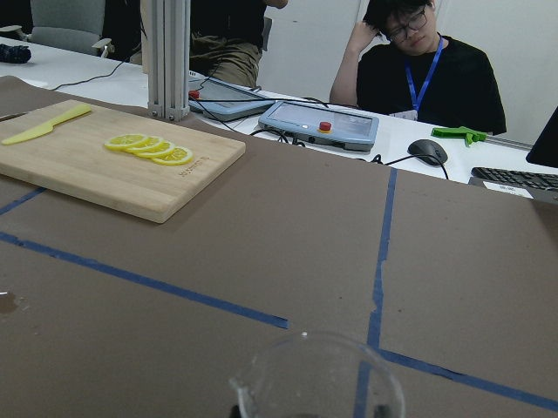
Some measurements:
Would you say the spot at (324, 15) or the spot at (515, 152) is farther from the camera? spot at (324, 15)
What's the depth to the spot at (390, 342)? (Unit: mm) 339
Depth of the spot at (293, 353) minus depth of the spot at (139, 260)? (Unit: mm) -81
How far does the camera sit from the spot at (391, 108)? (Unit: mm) 1419
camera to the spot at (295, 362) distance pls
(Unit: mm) 299
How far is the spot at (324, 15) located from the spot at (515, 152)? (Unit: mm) 1599
